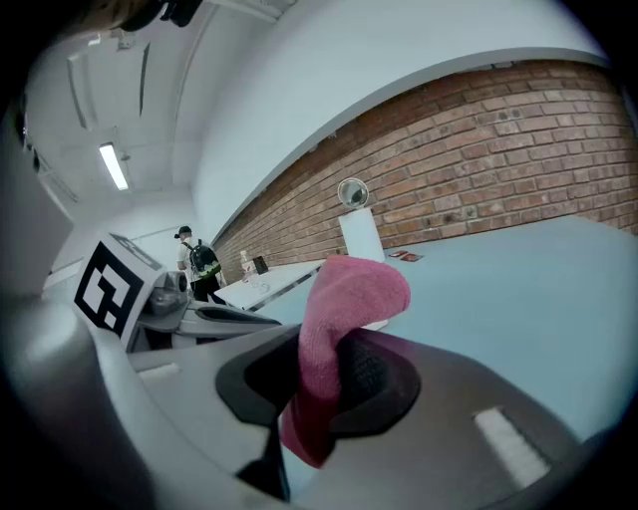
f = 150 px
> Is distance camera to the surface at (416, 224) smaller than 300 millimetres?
No
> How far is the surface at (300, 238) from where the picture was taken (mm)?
1104 millimetres
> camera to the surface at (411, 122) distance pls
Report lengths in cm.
47.4 centimetres
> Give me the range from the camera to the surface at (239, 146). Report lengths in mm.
1081 millimetres
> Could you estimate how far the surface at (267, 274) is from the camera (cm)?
112.2 centimetres
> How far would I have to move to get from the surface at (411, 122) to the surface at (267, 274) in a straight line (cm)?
127.4 centimetres
